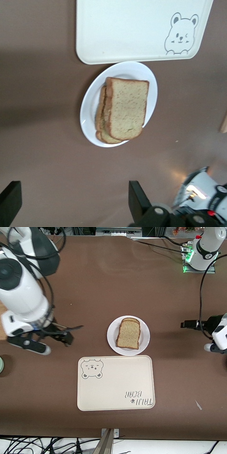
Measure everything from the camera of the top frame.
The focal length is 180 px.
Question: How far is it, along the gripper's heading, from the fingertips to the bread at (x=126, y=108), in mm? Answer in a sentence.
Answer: Along where the gripper points, the separation between its tips and the bread at (x=126, y=108) is 258 millimeters.

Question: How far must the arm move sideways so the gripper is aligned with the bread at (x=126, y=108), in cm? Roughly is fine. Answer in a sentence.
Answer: For the fingers to line up with the bread at (x=126, y=108), the hand should shift 10 centimeters to the right.

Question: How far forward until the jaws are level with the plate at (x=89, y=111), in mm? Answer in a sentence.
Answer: The axial distance from the jaws to the plate at (x=89, y=111) is 268 millimeters.

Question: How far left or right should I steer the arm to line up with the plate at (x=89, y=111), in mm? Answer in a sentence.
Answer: Measured sideways from the fingers, the position of the plate at (x=89, y=111) is 15 millimeters to the right.

